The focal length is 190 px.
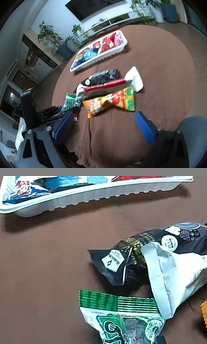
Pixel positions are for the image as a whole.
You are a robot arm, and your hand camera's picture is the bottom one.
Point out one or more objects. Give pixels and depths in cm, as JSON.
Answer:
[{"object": "green snack packet", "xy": [128, 343], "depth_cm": 10.1}]

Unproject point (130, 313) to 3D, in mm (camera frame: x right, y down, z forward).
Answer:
(17, 33, 115)

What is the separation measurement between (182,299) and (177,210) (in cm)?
17.9

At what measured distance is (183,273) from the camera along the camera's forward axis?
0.128 metres

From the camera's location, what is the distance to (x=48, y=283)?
17.9 cm

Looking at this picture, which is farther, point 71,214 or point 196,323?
point 71,214

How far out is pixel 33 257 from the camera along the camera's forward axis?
7.92 inches

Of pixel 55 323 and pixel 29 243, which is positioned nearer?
pixel 55 323

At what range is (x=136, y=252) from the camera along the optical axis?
6.28 inches

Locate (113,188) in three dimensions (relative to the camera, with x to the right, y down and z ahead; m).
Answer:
(0.011, -0.103, 0.262)

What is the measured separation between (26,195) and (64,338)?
0.191 meters

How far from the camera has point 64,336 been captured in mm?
144

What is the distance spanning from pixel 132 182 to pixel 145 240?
13.3 centimetres

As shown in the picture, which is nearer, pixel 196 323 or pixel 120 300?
pixel 120 300

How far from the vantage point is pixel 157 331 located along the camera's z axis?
0.110 metres

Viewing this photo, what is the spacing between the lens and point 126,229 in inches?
9.00

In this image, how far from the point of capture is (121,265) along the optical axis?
6.18 inches
